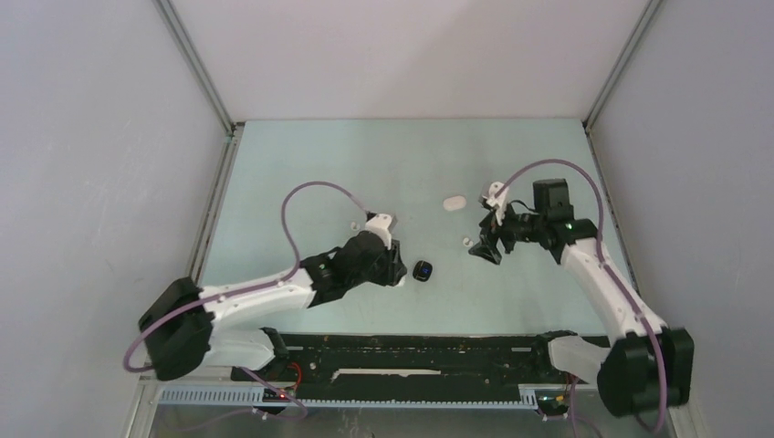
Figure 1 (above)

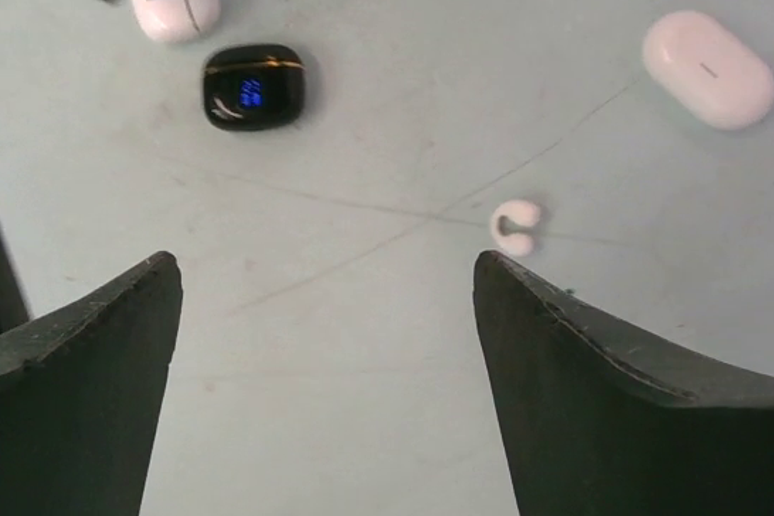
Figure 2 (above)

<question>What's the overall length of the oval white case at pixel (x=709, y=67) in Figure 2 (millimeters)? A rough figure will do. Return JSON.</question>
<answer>{"estimate_mm": 67}</answer>
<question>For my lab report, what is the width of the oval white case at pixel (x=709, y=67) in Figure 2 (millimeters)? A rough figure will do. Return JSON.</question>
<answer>{"estimate_mm": 38}</answer>
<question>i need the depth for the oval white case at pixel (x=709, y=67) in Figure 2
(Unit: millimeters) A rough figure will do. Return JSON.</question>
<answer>{"estimate_mm": 288}</answer>
